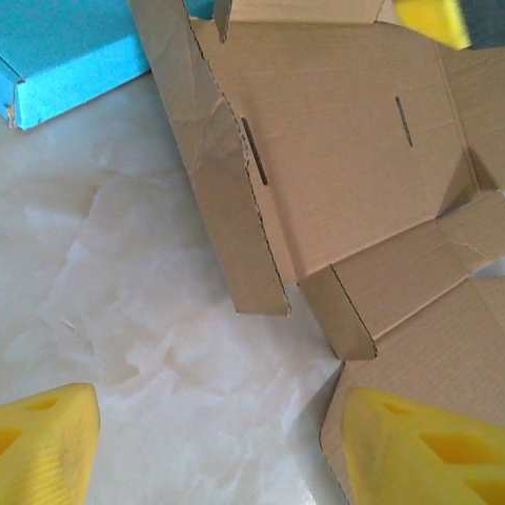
> Sideways, where's the teal box seen at (38, 57) compared to the fingertips? Use m. Round it.
Left: 0.08 m
> Determine if the end effector, advanced 0.07 m along its pointing direction, would still be short of the teal box seen at (38, 57). Reply YES or NO.
YES
> From the hand camera, give the teal box seen at (38, 57)'s vertical offset from the gripper centerline. Use m. Round it.
Up: 0.07 m
